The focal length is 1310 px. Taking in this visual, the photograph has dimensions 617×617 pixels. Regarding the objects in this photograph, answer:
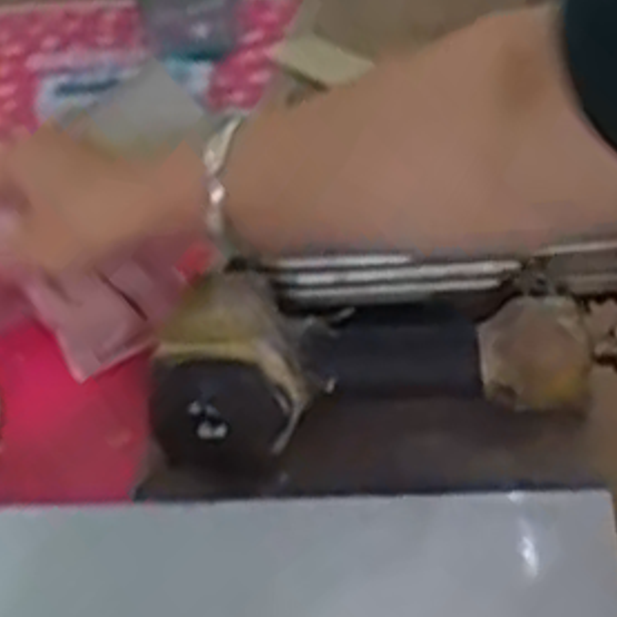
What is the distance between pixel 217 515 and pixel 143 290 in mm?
161

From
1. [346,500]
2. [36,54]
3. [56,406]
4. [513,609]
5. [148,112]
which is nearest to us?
[513,609]

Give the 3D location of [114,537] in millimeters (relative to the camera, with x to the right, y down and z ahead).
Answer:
(-82, 98, 559)

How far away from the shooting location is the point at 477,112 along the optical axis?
47.4 cm

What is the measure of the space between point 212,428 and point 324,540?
0.071 m

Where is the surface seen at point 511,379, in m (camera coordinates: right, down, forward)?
(0.091, 0.032, 0.583)

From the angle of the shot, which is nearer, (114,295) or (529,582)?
(529,582)

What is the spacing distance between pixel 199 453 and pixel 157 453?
20 millimetres

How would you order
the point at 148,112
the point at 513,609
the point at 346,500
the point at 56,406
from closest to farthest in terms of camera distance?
the point at 513,609, the point at 346,500, the point at 56,406, the point at 148,112

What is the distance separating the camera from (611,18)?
1.244ft

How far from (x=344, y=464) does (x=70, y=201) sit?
21.4cm

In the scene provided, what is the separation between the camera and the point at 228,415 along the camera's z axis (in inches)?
22.57

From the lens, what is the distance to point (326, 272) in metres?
0.682

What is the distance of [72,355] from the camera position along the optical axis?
66.7 cm

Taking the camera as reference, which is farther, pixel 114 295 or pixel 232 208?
pixel 114 295

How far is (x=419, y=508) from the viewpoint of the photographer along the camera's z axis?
1.810 ft

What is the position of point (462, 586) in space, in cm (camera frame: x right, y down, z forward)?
(6.1, 11.0, 51.4)

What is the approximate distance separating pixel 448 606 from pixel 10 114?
613 mm

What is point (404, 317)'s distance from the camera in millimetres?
642

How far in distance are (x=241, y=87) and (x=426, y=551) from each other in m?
0.520

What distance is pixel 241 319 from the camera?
1.934 ft

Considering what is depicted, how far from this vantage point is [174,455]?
0.580 metres

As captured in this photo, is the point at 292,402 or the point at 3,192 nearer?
the point at 292,402
